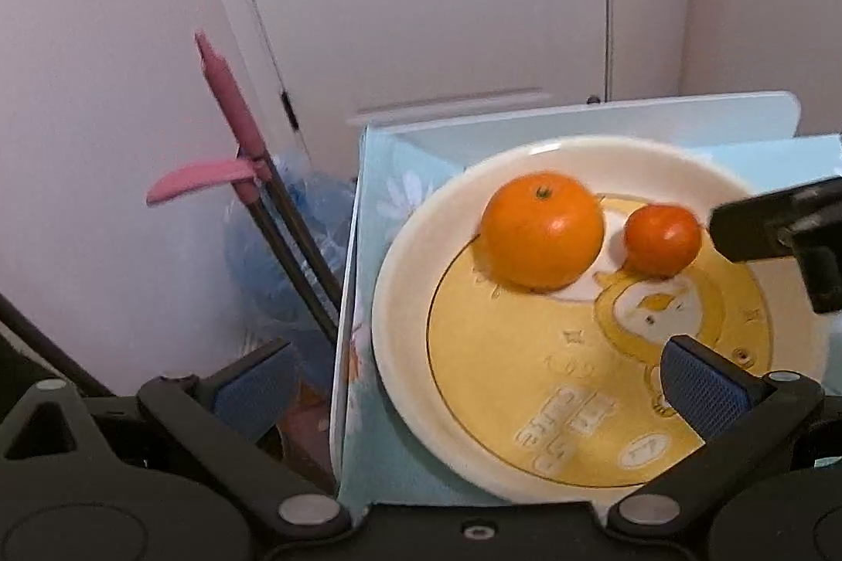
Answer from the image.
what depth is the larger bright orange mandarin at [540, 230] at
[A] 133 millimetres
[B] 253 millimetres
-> [B] 253 millimetres
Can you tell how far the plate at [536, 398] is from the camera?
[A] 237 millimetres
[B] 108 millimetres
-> [A] 237 millimetres
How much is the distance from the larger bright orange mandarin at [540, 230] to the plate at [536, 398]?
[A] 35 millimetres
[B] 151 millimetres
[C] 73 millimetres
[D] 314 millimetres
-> [C] 73 millimetres
